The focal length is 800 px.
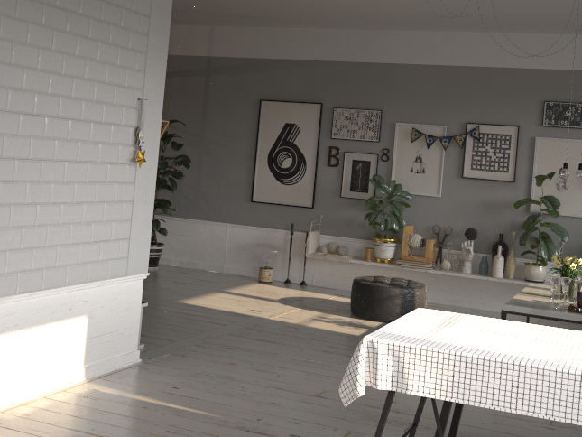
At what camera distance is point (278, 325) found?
703 centimetres

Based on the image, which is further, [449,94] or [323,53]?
[323,53]

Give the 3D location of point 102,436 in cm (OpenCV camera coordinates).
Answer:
(-92, 106, 413)

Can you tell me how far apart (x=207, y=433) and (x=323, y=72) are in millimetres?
5789

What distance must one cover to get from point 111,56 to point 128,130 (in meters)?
0.49

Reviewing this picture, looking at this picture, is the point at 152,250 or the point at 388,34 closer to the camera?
the point at 388,34

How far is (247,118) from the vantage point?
31.8 feet

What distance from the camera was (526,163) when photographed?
27.3 feet

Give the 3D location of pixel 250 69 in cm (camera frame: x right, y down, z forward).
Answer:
(-50, -180, 966)

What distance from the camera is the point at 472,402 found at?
2.92 m

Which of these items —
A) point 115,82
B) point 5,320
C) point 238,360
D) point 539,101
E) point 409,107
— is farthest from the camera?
point 409,107

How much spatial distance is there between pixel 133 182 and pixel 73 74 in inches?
35.8

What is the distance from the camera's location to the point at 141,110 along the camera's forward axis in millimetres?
5160

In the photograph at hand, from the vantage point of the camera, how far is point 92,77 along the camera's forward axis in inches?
187

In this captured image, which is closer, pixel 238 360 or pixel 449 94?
pixel 238 360

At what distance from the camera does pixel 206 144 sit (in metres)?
9.94

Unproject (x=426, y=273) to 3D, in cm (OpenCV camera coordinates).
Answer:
(150, 60, 883)

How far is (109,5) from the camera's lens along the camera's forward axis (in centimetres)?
479

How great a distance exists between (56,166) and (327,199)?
16.5ft

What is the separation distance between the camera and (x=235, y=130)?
977cm

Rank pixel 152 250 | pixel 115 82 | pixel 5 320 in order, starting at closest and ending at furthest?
pixel 5 320
pixel 115 82
pixel 152 250

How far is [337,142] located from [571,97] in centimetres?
268

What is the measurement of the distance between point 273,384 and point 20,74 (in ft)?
7.99
